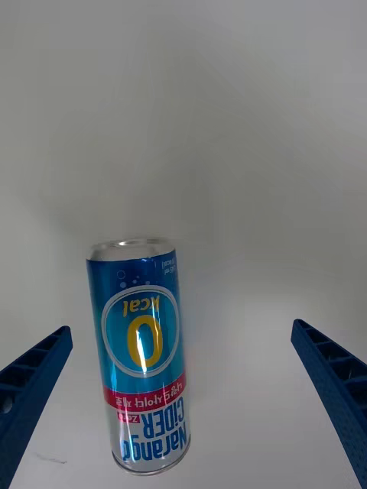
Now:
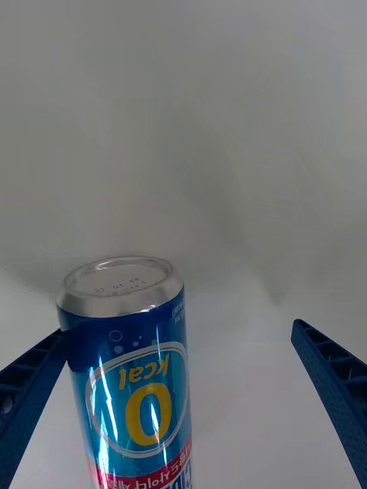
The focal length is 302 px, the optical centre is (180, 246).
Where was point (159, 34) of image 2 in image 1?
[160, 85]
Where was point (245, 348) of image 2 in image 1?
[232, 315]
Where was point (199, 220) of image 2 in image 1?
[191, 209]
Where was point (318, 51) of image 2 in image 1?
[268, 87]
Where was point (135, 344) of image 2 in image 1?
[134, 281]
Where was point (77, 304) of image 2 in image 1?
[98, 255]
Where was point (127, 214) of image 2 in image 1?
[140, 207]
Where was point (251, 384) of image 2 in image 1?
[239, 349]
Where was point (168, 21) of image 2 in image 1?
[166, 77]
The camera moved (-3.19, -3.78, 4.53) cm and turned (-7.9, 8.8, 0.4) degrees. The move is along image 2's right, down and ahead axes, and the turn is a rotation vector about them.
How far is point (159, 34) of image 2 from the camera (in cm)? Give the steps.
Match in image 1: (160, 85)
Lens distortion: too large to triangulate
Estimated depth ~ 12.3 cm
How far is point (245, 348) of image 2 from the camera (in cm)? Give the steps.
Match in image 1: (232, 315)
Lens distortion: small
Corrected for the turn = (232, 315) rotated by (7.9, -8.8, -0.4) degrees = (185, 271)
Shift in y = 271 - 348 = -77 px
Pixels from centre = 271 - 246 = 25 px
Depth = (focal length * move down - pixels from centre * move ahead) / shift = (302 * (-3.78) - 25 * 4.53) / (-77) = (-1141.56 - 113.25) / (-77) = -1254.81 / (-77) = 16.3 cm
